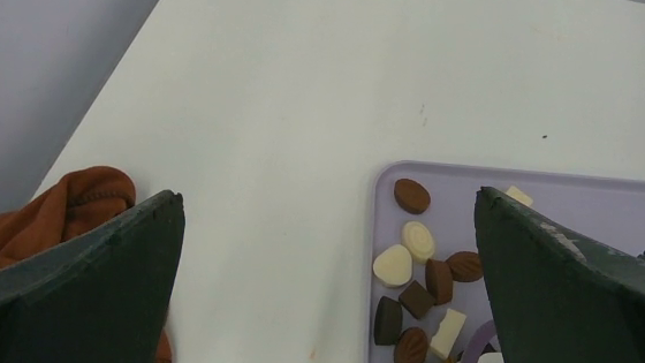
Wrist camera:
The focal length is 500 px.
Prompt: How far forward of the tool tip is the lavender tray at (623, 212), along the tool axis?
Response: 15.5 centimetres

Prompt: Is the chocolate at (414, 198) beyond where the jaws end up after a 31 centimetres advance along their pointing direction?
Response: no

Prompt: sideways offset the lavender tray at (623, 212) vs gripper
Response: 27.1 centimetres to the right

Prompt: Exercise: find the lateral displacement from the fingertips to the rust cloth at (91, 195).
Response: 19.3 centimetres to the left

Prompt: how much left or right till im lined up with the chocolate at (414, 198)
Response: 7.3 centimetres to the right

